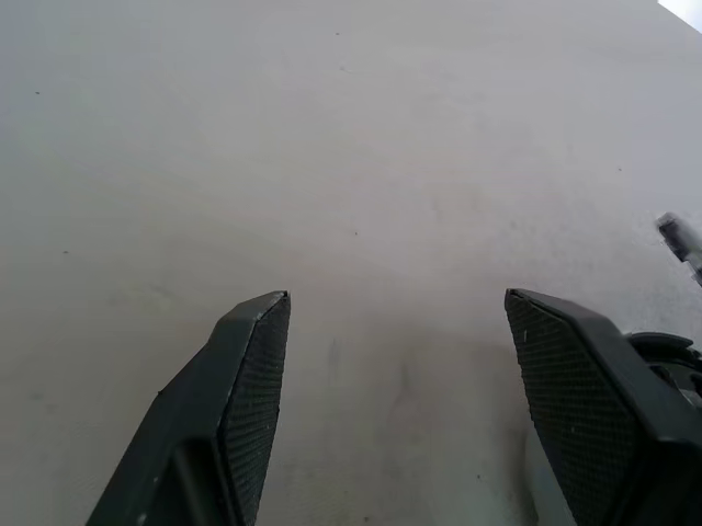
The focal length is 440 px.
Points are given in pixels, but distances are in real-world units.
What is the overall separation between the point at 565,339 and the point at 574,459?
0.066 feet

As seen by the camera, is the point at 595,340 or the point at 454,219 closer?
the point at 595,340

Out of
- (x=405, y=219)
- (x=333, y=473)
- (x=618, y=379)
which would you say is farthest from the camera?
(x=405, y=219)

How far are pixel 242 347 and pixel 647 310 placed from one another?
0.133 metres

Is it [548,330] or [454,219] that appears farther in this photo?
[454,219]

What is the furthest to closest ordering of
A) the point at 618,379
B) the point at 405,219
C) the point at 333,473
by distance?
the point at 405,219, the point at 333,473, the point at 618,379

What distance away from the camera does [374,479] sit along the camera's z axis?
0.094m

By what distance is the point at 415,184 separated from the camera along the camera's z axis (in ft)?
0.520

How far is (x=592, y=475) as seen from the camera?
66 millimetres

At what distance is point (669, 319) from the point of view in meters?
0.137

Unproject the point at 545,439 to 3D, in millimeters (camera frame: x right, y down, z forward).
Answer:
(37, 34, 82)

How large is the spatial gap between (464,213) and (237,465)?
0.118 metres

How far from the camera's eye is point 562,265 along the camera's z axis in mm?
146

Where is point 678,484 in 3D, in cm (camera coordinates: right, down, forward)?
(4.3, 2.9, 5.6)

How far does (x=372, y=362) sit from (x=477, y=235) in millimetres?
65

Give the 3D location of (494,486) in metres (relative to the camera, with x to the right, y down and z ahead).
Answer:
(0.033, 0.050, 0.098)

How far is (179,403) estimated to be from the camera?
6.2cm

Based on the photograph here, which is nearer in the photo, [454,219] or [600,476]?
[600,476]

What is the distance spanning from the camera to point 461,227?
0.150 meters

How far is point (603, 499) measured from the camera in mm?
63

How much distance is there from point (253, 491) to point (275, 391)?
1.8 centimetres

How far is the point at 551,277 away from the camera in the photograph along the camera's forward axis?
0.466ft

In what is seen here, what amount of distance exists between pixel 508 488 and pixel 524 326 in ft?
0.125
